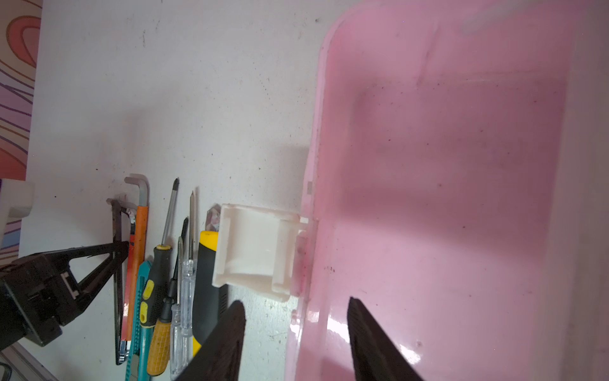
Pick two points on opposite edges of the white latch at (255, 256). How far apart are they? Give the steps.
Real span ≈ 4.8 cm
Endpoints: (249, 288), (265, 208)
Span in the image = √((265 - 249)² + (288 - 208)²) = 82 px
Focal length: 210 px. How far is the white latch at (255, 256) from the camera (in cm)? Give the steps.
Distance = focal length · real span / span in the image = 210 · 4.8 / 82 = 12.3 cm
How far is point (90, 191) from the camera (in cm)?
32.3
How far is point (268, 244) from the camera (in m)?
0.133
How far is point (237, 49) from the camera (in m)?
0.227
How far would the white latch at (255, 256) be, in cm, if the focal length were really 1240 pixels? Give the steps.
Distance = focal length · real span / span in the image = 1240 · 4.8 / 82 = 72.6 cm
